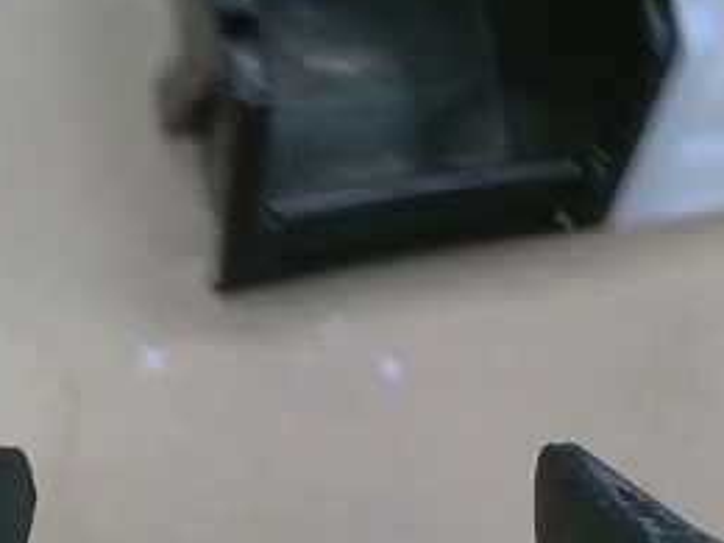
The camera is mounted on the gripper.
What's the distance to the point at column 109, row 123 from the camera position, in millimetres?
303mm
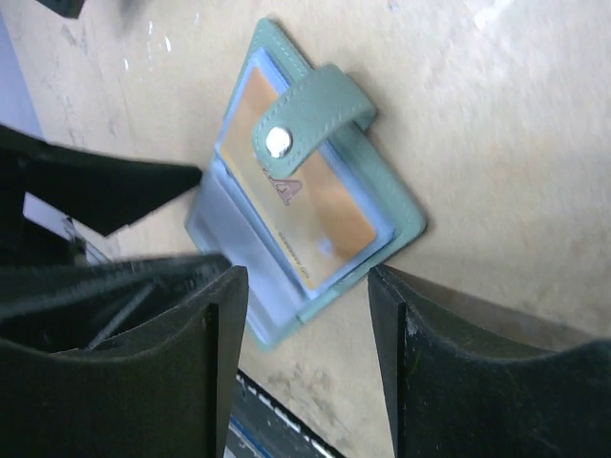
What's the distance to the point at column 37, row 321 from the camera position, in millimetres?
148mm
